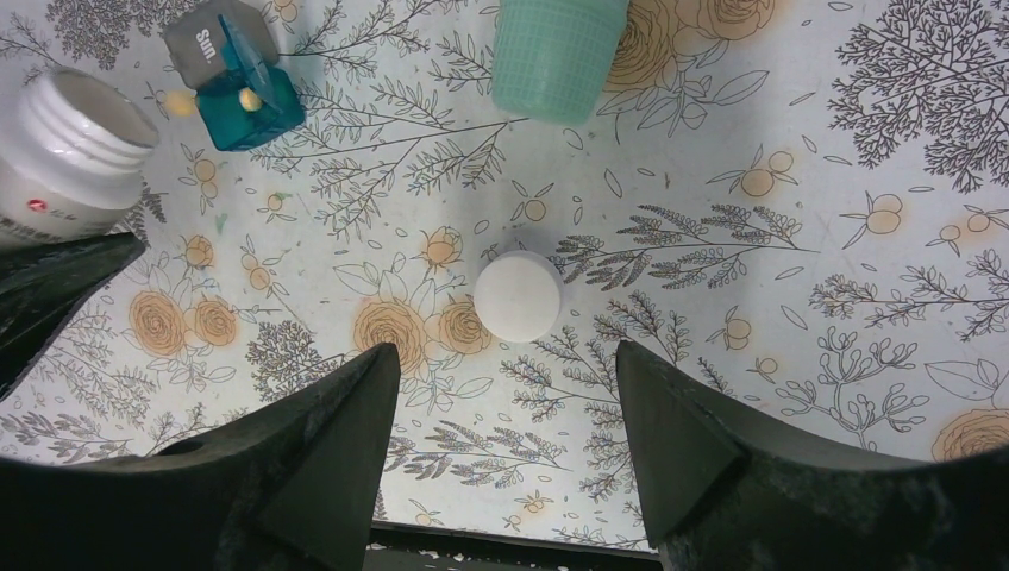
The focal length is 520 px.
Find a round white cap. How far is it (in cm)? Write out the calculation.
Location: (516, 296)
Edges: (518, 251), (518, 342)
Apparent size = 342 - 251 = 91 px
Physical size ≈ 4.0 cm
Distance from the camera = focal length · physical size / apparent size = 520 · 4.0 / 91 = 22.9 cm
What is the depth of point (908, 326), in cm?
19.9
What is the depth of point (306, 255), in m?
0.258
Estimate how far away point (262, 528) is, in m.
0.069
